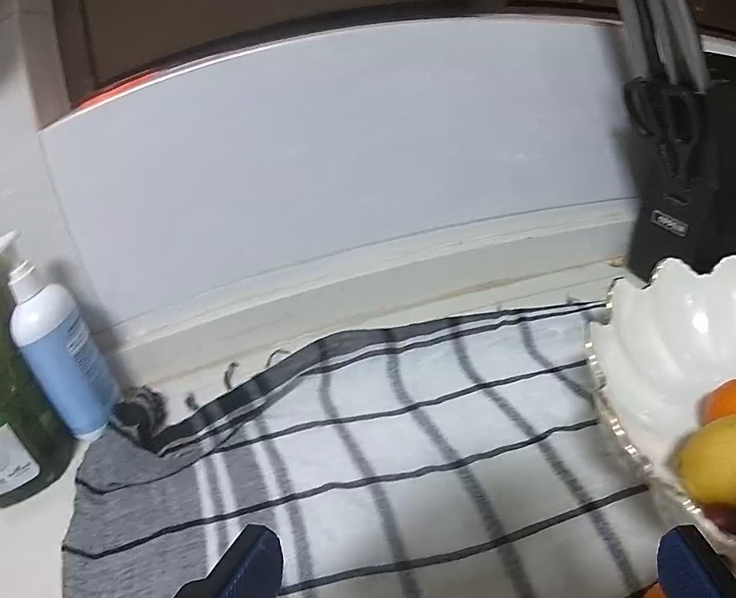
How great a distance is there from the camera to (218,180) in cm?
38.3

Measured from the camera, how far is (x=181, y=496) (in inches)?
11.98

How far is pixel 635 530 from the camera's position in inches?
8.51

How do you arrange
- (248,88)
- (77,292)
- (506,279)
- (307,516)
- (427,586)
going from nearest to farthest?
(427,586) < (307,516) < (248,88) < (77,292) < (506,279)

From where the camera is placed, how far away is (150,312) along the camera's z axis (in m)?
0.418

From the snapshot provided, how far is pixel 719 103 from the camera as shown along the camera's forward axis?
293mm

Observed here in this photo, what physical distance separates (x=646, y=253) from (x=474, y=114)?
0.212 meters

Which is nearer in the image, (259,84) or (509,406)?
(509,406)

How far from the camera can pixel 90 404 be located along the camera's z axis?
36.1 centimetres

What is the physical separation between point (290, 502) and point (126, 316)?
9.58 inches

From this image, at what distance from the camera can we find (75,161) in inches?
13.43

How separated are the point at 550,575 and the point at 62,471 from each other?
390mm

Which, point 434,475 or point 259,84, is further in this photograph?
point 259,84

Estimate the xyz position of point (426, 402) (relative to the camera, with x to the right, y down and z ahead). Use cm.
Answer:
(4.0, 7.2, 33.9)

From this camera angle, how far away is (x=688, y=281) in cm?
31.6

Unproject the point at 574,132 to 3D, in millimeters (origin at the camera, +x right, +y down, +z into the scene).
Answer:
(184, -165, 421)

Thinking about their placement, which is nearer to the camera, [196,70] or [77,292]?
[196,70]

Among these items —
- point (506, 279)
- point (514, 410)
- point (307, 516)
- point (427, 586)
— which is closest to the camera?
point (427, 586)

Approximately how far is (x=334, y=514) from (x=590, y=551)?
0.489 feet

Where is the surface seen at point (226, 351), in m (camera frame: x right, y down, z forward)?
(-0.128, 0.042, 0.431)

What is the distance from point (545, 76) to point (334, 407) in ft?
1.089

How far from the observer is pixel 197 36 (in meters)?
0.363

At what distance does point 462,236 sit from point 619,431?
0.274 metres
